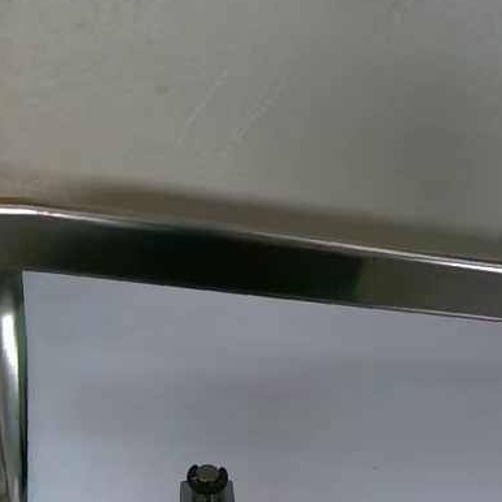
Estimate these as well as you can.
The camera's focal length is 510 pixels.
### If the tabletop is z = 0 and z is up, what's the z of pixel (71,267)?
3.1 cm.

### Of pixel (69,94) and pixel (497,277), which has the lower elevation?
Pixel (69,94).

